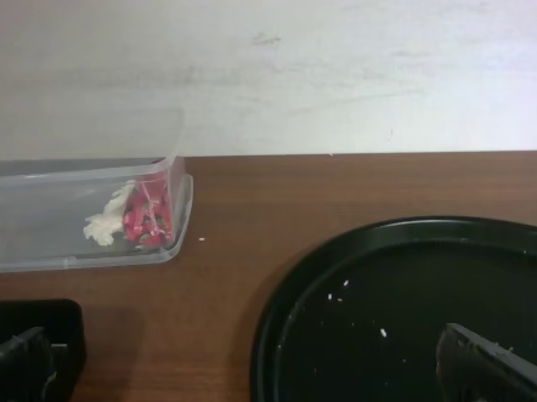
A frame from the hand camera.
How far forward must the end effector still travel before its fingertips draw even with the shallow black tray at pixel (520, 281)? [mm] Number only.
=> 213
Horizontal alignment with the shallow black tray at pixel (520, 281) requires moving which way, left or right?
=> right
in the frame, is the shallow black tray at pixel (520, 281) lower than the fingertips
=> no
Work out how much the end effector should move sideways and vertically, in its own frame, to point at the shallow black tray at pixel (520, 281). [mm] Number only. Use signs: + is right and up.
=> [242, -139]
